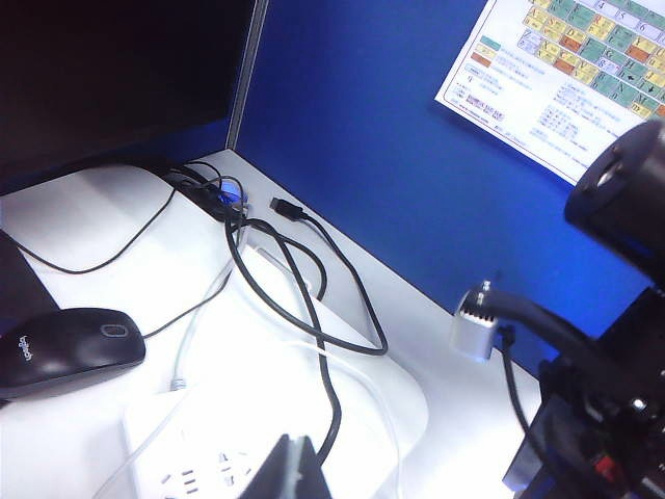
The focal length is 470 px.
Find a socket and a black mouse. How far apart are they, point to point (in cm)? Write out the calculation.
Socket: pixel (198, 462), depth ≈ 33.2 cm
Black mouse: pixel (73, 348), depth ≈ 34.5 cm
Gap in the image plane ≈ 12.2 cm
Depth gap = 34.5 − 33.2 = 1.3 cm
Distance = √(gap in the image plane² + depth gap²) = √(12.2² + 1.3²) = 12.3 cm
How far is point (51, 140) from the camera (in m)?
0.31
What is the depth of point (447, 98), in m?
0.51
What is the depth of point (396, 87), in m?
0.54
